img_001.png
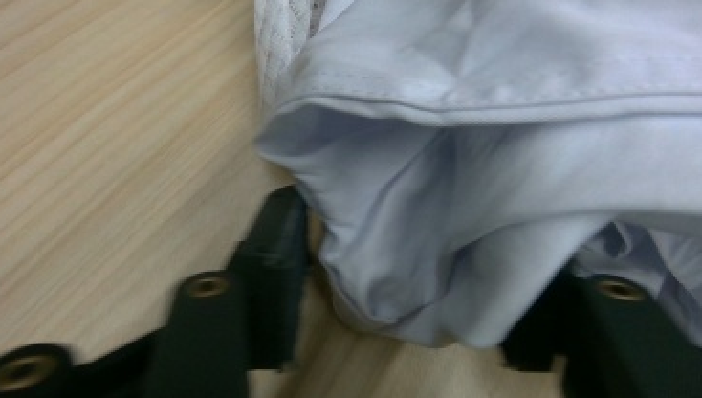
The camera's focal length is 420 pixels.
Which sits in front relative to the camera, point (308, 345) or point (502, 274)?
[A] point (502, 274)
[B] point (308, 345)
[A]

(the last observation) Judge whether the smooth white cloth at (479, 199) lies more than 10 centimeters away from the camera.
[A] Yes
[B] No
[B]

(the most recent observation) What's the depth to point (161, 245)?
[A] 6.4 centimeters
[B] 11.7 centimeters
[B]

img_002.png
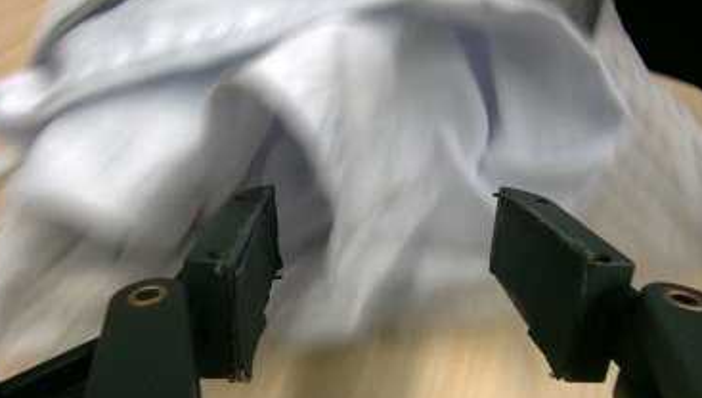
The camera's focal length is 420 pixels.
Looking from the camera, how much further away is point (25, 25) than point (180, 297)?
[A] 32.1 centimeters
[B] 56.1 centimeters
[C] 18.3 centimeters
[C]

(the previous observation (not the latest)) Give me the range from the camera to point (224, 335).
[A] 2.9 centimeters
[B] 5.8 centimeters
[B]

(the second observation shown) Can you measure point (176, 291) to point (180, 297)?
0.2 centimeters

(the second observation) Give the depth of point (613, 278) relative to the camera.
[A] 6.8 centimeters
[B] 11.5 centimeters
[A]

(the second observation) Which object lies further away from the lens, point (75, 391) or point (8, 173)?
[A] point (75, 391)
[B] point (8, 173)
[B]

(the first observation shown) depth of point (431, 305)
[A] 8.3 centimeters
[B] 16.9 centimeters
[A]

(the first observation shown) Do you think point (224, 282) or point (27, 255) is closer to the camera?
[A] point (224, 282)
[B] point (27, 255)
[A]

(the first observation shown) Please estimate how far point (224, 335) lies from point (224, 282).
1.2 centimeters

